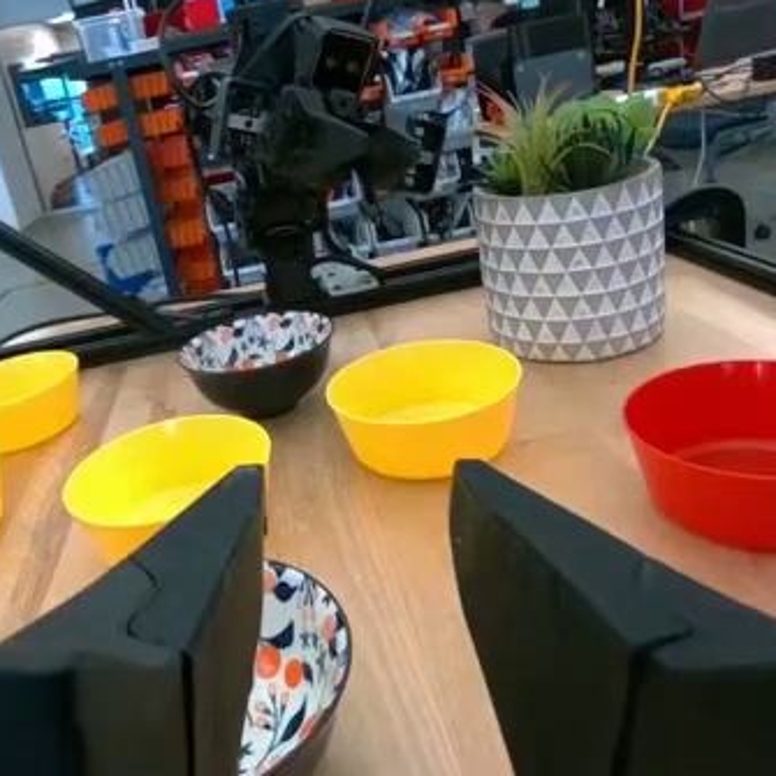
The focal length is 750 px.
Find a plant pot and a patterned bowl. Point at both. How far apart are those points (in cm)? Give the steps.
Plant pot: pixel (570, 246), depth: about 50.7 cm
Patterned bowl: pixel (304, 652), depth: about 29.0 cm
Difference across the image: about 26.7 cm
Depth difference = 50.7 - 29.0 = 21.7 cm
Distance = sqrt(difference across the image^2 + depth difference^2) = sqrt(26.7^2 + 21.7^2) = 34.4 cm
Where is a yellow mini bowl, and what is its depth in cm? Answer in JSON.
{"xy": [144, 476], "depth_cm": 46.0}
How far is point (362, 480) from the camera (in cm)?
45.3
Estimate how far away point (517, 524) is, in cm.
8.3
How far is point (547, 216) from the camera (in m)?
0.504
